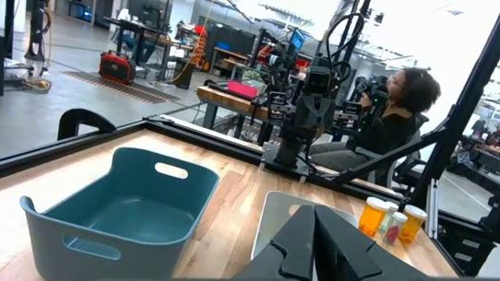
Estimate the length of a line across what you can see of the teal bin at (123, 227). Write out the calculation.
Physical span ≈ 20.6 cm
Opposite edges: (28, 227), (206, 205)
Span in pixels = √((206 - 28)² + (227 - 205)²) = 179 px
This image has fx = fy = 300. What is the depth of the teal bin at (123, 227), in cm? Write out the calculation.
Depth = focal length × physical span / span in pixels = 300 × 20.6 / 179 = 34.5 cm
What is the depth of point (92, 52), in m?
5.22
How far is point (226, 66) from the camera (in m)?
5.11
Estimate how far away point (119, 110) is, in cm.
358.1
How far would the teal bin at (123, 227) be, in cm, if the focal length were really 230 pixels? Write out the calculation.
Depth = focal length × physical span / span in pixels = 230 × 20.6 / 179 = 26.5 cm
